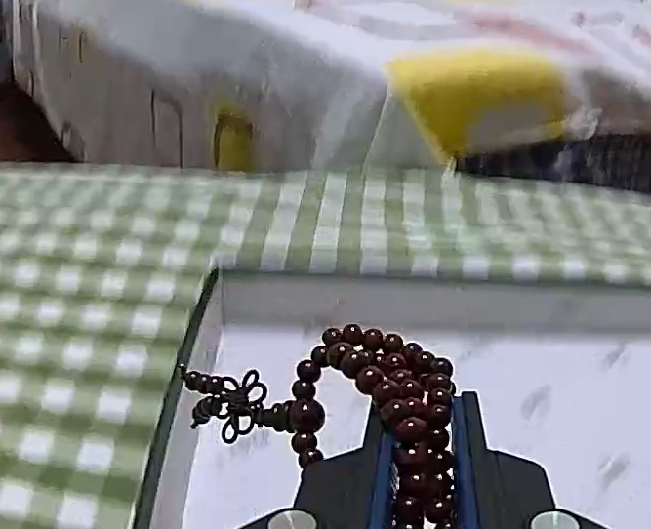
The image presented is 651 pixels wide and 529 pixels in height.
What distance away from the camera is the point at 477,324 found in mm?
290

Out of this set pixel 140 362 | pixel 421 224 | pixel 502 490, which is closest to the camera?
pixel 502 490

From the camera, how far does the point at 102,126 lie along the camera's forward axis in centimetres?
102.3

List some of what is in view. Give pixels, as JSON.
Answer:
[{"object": "dark red bead necklace", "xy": [418, 473]}]

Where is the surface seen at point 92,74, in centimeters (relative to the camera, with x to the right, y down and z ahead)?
(-43.9, -34.1, 101.1)

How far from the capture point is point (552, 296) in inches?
11.14

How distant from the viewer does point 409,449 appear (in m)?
0.109

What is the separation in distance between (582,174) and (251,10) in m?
0.412

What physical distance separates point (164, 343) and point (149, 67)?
1.989 feet

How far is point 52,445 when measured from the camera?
0.228 metres

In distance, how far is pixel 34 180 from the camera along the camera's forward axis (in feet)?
1.558

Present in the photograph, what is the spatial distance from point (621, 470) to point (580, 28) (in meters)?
0.824

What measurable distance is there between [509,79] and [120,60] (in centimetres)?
62.4

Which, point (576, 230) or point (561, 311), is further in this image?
point (576, 230)

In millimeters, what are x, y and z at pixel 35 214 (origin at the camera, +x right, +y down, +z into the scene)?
(-201, -34, 378)

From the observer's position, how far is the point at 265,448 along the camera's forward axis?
0.233 m

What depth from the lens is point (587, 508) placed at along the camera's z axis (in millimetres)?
205

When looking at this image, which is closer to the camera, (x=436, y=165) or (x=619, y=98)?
(x=436, y=165)
